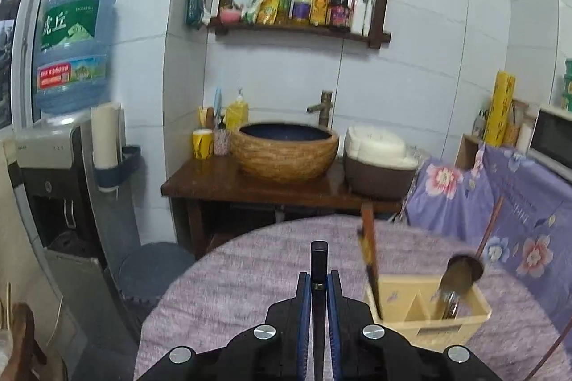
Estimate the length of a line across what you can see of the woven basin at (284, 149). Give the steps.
Real size ≈ 36.0 cm
Opposite edges: (229, 151), (336, 151)
Apparent size = 336 - 229 = 107 px
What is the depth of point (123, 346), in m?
0.806
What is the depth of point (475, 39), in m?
1.002
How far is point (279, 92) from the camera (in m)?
1.098
